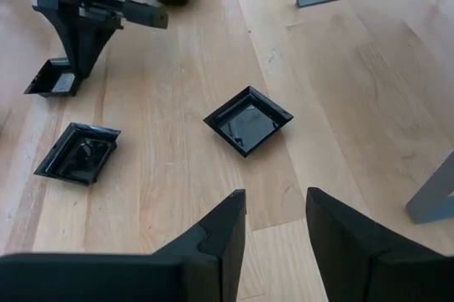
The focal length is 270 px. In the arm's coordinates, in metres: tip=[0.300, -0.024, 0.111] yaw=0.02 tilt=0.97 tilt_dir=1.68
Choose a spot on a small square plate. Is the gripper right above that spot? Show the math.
Small square plate: pixel (56, 82)
Where the gripper would land: (283, 265)
Offset right in the picture ≈ -0.265 m
Offset up in the picture ≈ 0.219 m
Picture right, in the arm's axes = (cos(yaw), sin(yaw)) = (cos(0.02), sin(0.02)) = (1.000, 0.020)
Picture up, in the arm's axes = (-sin(yaw), cos(yaw)) = (-0.020, 1.000)
Move = offset right · picture right + offset up · picture up = -0.265 · (1.000, 0.020) + 0.219 · (-0.020, 1.000) = (-0.269, 0.214) m
Target = tip + move = (0.300, -0.024) + (-0.269, 0.214) = (0.031, 0.190) m
Distance to move = √((-0.269)² + 0.214²) = 0.344 m
Lined up (within 0.02 m)? 0.344 ≥ 0.02, so no
